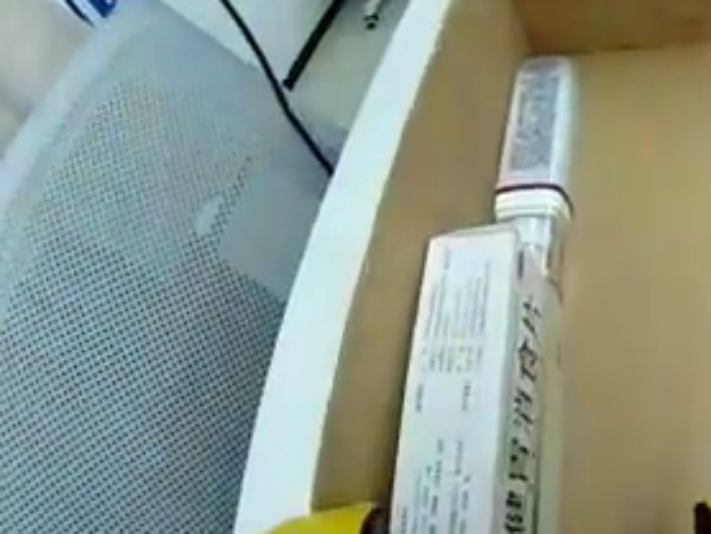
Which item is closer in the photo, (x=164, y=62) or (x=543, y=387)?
(x=543, y=387)

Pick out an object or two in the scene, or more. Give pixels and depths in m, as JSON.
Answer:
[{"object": "carton", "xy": [471, 438], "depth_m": 0.125}]

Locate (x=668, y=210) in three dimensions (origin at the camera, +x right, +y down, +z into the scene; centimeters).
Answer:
(12.2, -2.3, 18.6)

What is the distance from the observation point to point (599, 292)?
0.19 metres

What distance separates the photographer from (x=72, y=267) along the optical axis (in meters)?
0.24

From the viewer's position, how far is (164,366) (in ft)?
0.87

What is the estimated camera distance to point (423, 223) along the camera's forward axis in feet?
0.54

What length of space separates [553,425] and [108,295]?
0.702 feet

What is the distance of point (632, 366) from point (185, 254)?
22.1 centimetres

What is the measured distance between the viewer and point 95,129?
25.3cm

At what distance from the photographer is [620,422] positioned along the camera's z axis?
0.16 meters

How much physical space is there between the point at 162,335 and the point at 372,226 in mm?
168

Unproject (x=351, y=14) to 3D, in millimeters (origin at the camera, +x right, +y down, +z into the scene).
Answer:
(-78, -1067, 2141)

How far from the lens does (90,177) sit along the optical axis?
0.823 ft

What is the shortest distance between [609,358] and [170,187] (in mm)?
228

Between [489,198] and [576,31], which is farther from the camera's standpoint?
[576,31]

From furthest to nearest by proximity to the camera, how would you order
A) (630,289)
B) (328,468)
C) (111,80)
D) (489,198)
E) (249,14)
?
1. (249,14)
2. (111,80)
3. (489,198)
4. (630,289)
5. (328,468)

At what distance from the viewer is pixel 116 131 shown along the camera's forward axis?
26.0 cm
